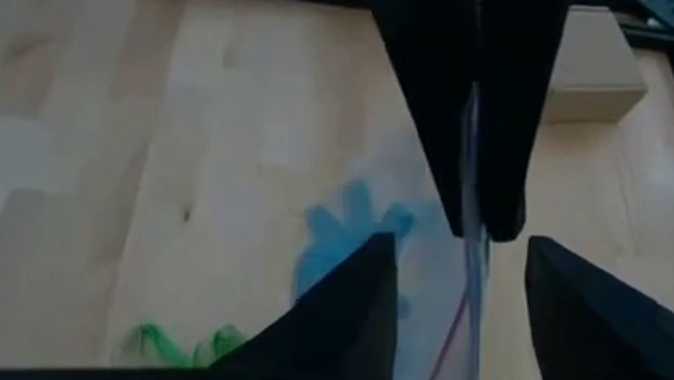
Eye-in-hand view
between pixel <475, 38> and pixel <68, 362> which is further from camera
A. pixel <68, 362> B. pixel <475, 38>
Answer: A.
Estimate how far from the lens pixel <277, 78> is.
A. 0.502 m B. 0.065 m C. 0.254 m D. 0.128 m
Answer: A.
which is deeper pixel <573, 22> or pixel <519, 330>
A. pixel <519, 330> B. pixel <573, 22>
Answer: B.
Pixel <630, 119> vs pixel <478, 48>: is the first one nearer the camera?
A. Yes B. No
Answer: B.
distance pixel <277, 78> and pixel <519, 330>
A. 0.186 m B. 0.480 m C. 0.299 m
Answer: C.
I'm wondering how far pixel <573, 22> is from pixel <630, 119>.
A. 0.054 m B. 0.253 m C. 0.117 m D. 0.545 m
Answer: C.
